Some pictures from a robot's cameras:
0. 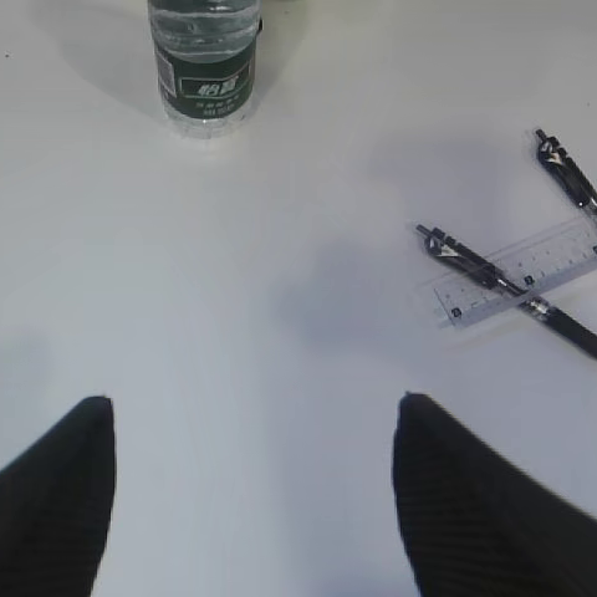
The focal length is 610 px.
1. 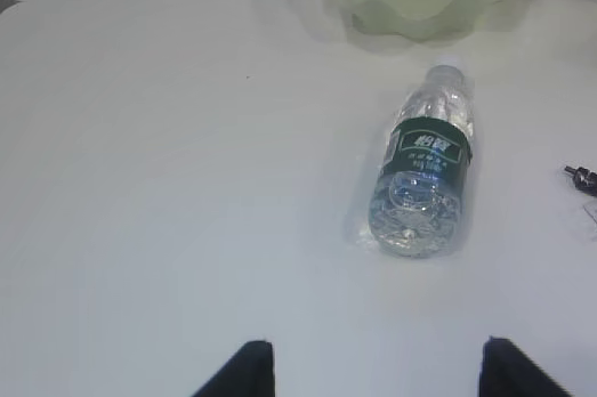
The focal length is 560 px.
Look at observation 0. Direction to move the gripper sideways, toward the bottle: left.
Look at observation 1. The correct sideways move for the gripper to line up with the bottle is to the right.
